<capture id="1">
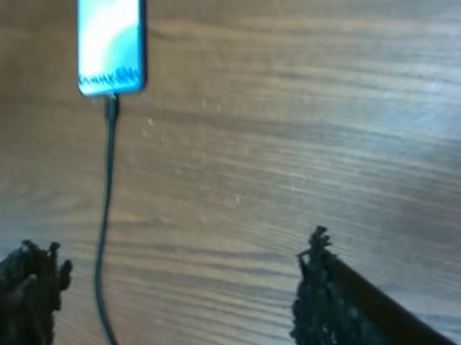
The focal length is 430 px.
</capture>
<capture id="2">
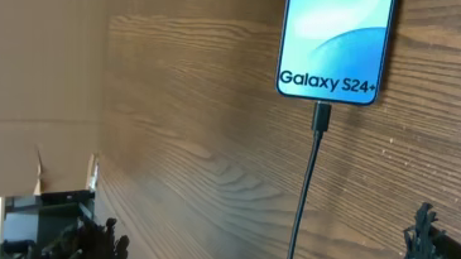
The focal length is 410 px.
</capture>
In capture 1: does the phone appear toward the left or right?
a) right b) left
b

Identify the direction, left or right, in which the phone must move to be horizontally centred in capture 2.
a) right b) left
b

